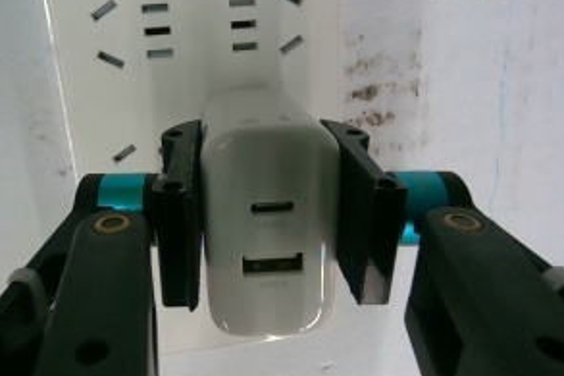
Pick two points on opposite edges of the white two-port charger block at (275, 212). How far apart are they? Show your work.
Real size ~ 2.7 cm
Opposite edges: (205, 212), (335, 212)
Size in pixels = 335 - 205 = 130 px
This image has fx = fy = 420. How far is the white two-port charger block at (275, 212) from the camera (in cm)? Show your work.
Distance = focal length * real size / size in pixels = 420 * 2.7 / 130 = 8.7 cm
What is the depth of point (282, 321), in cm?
9.0
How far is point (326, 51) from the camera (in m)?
0.128
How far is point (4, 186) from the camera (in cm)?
15.4
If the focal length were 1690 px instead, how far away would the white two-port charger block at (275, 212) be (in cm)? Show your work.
Distance = focal length * real size / size in pixels = 1690 * 2.7 / 130 = 35.1 cm
